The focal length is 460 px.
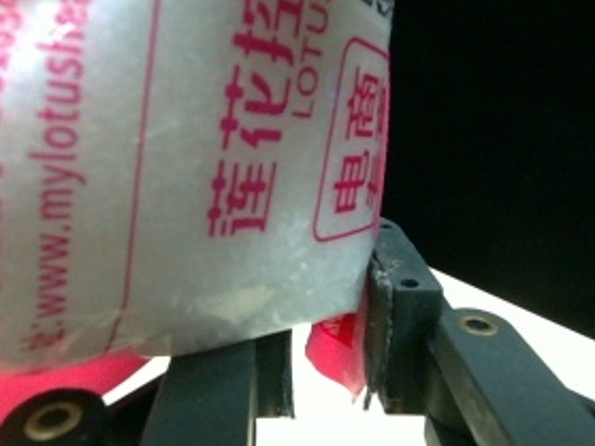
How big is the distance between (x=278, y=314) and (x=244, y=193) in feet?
0.069

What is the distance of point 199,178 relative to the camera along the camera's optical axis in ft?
0.212

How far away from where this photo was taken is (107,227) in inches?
2.40

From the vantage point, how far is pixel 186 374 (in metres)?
0.065

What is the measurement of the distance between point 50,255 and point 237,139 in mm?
29

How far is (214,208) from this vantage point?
67 mm

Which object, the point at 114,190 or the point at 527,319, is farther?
the point at 527,319

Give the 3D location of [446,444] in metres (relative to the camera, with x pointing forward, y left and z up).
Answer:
(0.076, -0.024, -0.036)

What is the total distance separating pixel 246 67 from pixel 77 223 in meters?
0.030

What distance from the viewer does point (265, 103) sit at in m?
0.065

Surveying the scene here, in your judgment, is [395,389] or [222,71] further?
[395,389]

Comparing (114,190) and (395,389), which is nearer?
(114,190)

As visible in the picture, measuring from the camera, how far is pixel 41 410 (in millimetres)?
59

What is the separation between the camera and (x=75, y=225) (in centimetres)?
5.9

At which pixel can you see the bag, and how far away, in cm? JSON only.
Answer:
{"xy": [94, 156], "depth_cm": 5.8}

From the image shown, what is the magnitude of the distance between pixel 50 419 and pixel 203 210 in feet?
0.111

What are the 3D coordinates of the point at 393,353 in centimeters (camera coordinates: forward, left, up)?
(8.1, -1.7, -2.3)

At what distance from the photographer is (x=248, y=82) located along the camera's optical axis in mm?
63
